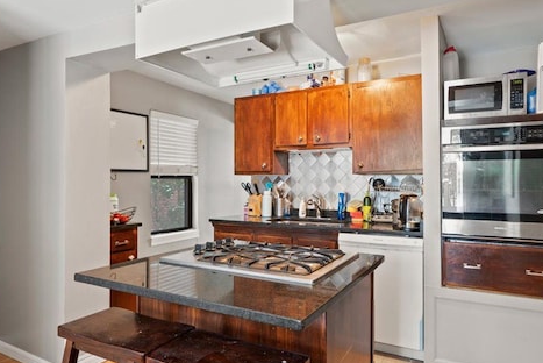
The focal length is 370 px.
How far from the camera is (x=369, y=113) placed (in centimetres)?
304

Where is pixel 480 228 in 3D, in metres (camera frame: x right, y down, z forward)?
(1.37, 0.31, 2.33)

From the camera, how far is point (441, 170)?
2488 millimetres

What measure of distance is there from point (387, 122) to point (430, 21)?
789mm

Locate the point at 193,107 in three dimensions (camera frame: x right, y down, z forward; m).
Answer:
(-0.89, -0.86, 4.46)

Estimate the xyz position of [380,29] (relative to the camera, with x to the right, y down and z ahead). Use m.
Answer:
(0.80, -1.10, 2.67)

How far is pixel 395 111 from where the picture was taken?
2.91m

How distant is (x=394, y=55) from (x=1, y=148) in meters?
3.25

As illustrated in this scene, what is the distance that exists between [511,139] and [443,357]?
4.98ft

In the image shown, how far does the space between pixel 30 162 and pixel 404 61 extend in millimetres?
3065

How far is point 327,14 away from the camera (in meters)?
1.52

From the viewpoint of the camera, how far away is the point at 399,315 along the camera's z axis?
2624 millimetres

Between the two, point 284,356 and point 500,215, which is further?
point 500,215

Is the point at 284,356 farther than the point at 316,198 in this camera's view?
No

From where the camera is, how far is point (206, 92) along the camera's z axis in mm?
4499

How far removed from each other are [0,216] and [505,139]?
3.68 metres

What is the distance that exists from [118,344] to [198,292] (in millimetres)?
375

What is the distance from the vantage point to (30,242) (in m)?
2.80

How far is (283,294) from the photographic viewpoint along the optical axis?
49.2 inches

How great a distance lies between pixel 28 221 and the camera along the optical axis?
111 inches

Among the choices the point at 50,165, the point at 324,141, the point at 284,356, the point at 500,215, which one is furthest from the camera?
the point at 324,141

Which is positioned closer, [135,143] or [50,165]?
[50,165]

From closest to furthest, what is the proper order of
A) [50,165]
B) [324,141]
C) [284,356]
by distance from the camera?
1. [284,356]
2. [50,165]
3. [324,141]
